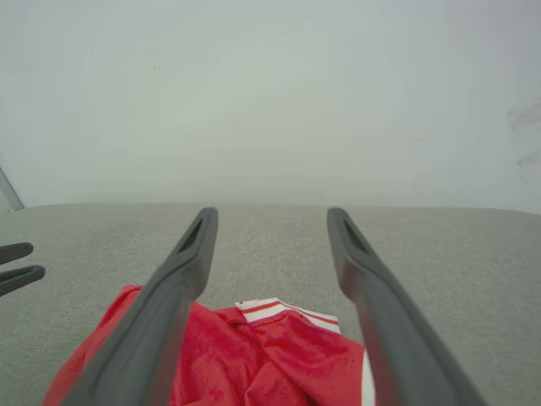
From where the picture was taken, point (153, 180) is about 72.3 cm away.
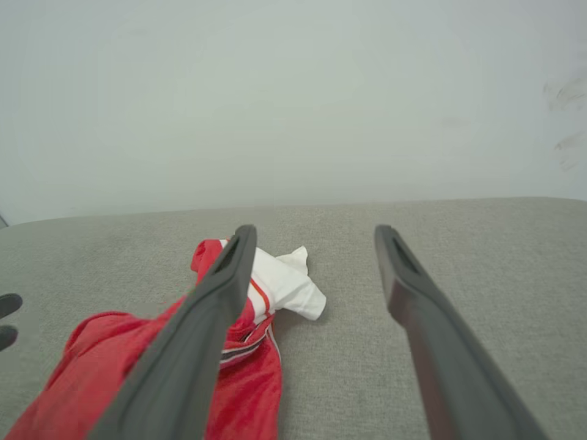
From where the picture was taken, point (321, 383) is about 21.3 cm away.
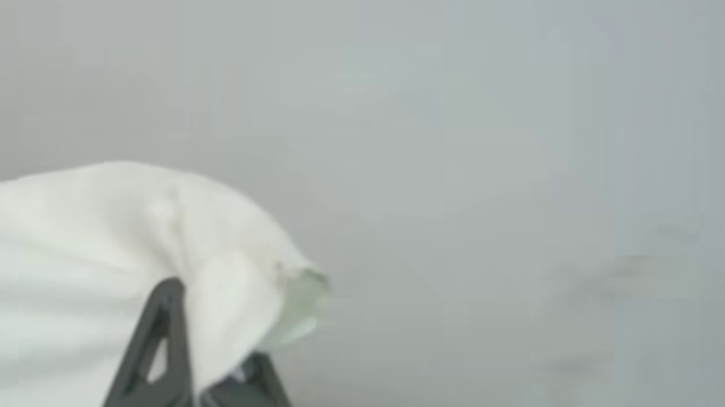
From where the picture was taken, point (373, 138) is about 46.5 cm away.
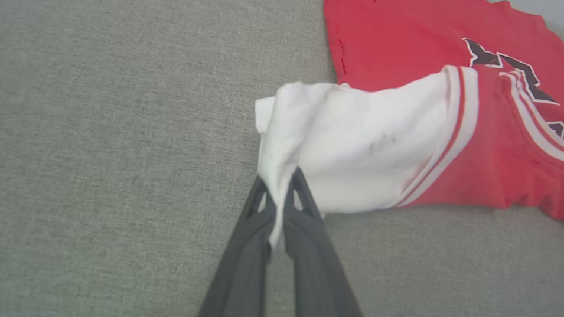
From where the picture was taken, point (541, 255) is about 18.6 cm away.
